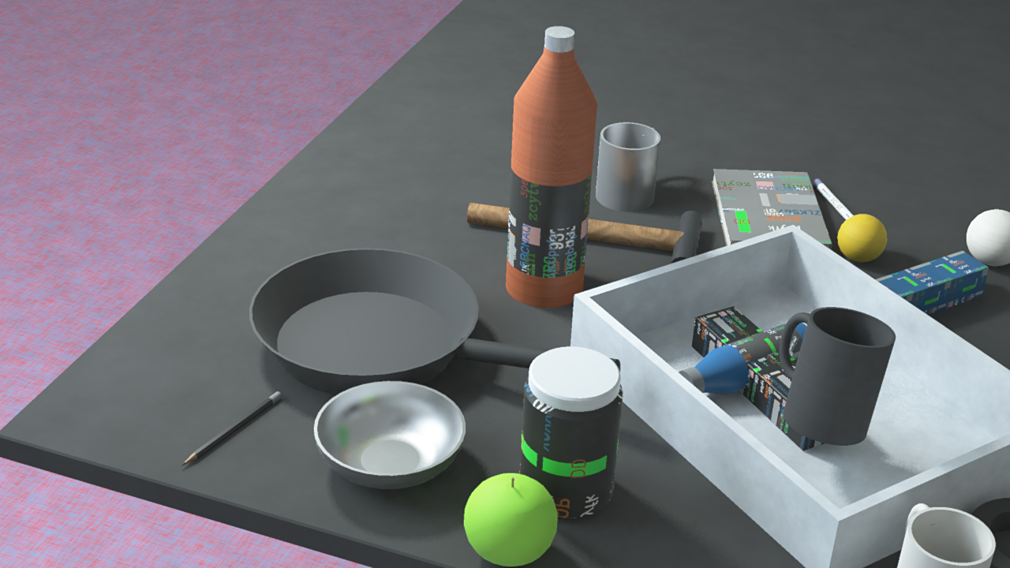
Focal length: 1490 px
Relative to the camera, the mug at (627, 166) sits at a depth of one hundred eighty-two centimetres.
A straight line from the ball at (862, 237) to the mug at (627, 166) would be twenty-nine centimetres long.
The camera sees the ball at (862, 237) at a depth of one hundred seventy-three centimetres.
From the viewpoint of this photo, pixel (658, 417) is one hundred forty-seven centimetres away.
Between pixel (405, 408) and pixel (663, 102), the one closer to the camera is pixel (405, 408).
From the viewpoint of this photo, pixel (656, 289) is one hundred sixty centimetres away.
The scene depth at pixel (533, 125) is one hundred fifty-five centimetres.
In camera coordinates, pixel (356, 511) has a depth of one hundred thirty-seven centimetres.
